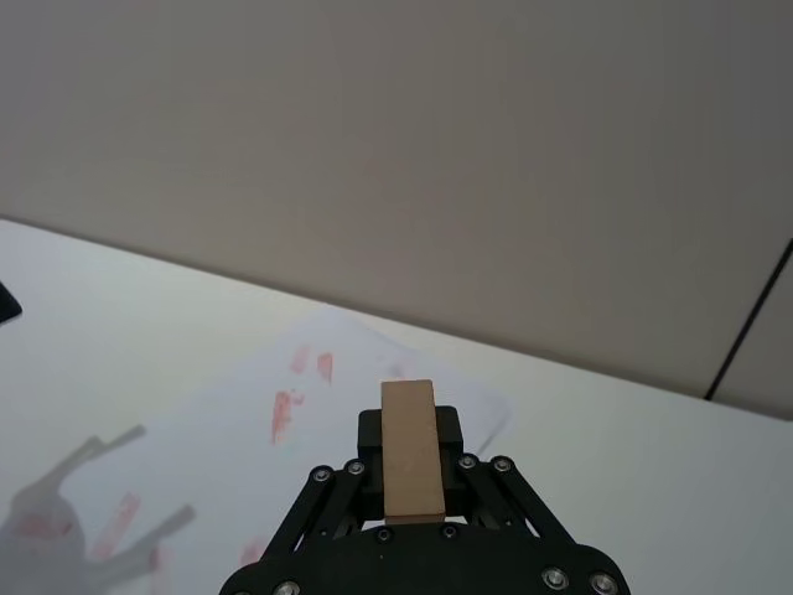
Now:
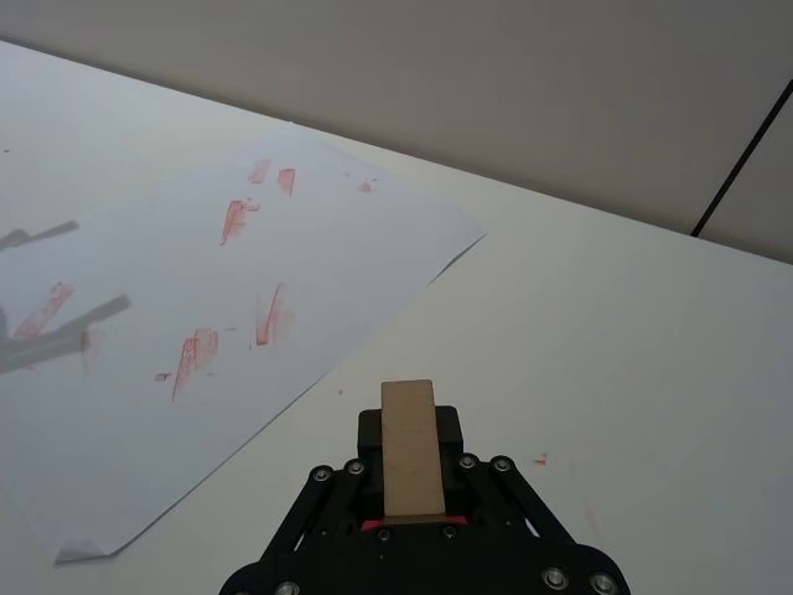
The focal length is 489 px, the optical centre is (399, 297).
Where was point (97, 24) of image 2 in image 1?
[155, 224]
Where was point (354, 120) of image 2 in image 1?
[383, 300]
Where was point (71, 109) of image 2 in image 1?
[133, 305]
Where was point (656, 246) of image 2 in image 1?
[673, 416]
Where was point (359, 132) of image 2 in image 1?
[387, 309]
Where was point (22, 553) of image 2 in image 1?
out of view
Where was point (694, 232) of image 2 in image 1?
[707, 395]
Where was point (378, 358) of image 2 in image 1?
hidden
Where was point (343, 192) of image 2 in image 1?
[378, 378]
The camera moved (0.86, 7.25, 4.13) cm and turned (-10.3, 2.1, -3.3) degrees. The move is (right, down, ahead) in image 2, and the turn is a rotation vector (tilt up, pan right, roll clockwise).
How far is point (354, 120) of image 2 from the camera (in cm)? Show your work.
Match in image 1: (383, 300)
Lens distortion: small
Without the rotation = (383, 300) rotated by (10.3, -2.1, 3.3) degrees = (367, 210)
Parallax in y = 210 - 120 = 90 px
Pixels from centre = 210 - 297 = -87 px
Depth = (focal length * move down - pixels from centre * move ahead) / parallax = (489 * 7.25 - (-87) * 4.13) / 90 = (3545.25 - (-359.31)) / 90 = 3904.56 / 90 = 43.4 cm
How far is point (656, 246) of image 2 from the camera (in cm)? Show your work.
Match in image 1: (673, 416)
Lens distortion: small
Without the rotation = (673, 416) rotated by (10.3, -2.1, 3.3) degrees = (638, 339)
Parallax in y = 339 - 246 = 93 px
Pixels from centre = 339 - 297 = 42 px
Depth = (focal length * move down - pixels from centre * move ahead) / parallax = (489 * 7.25 - 42 * 4.13) / 93 = (3545.25 - 173.46) / 93 = 3371.79 / 93 = 36.3 cm
